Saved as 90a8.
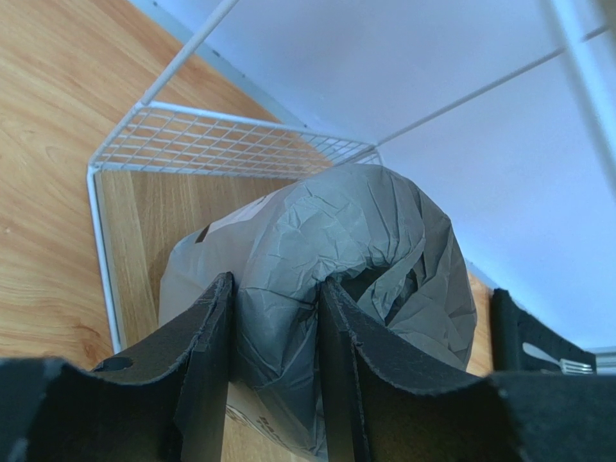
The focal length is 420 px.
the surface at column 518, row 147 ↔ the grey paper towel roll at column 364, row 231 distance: 35.0 centimetres
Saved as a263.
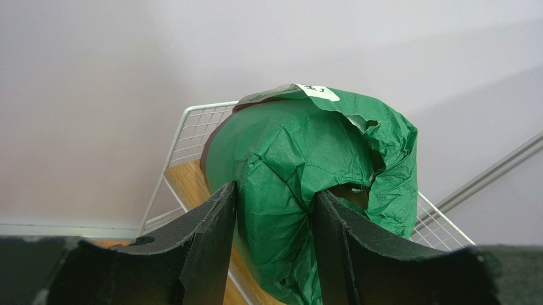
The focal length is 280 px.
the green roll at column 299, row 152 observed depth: 13.0 centimetres
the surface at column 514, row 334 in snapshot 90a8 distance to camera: 56.8 centimetres
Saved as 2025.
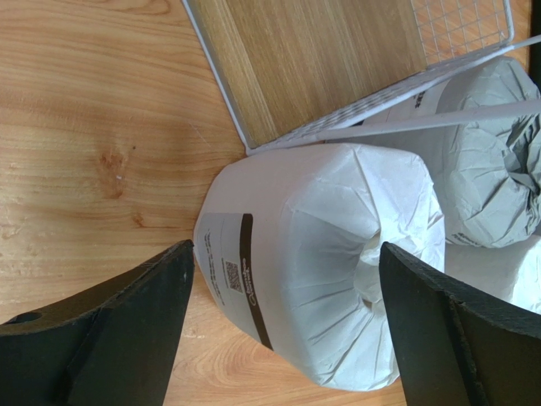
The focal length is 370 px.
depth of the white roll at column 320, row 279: 13.9 centimetres
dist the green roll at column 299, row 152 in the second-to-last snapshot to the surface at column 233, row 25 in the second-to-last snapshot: 28.2 centimetres
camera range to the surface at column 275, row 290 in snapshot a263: 13.5 centimetres
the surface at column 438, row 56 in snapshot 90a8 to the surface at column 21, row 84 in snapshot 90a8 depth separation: 11.7 centimetres
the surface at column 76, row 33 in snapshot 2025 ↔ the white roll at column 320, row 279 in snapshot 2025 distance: 17.6 centimetres
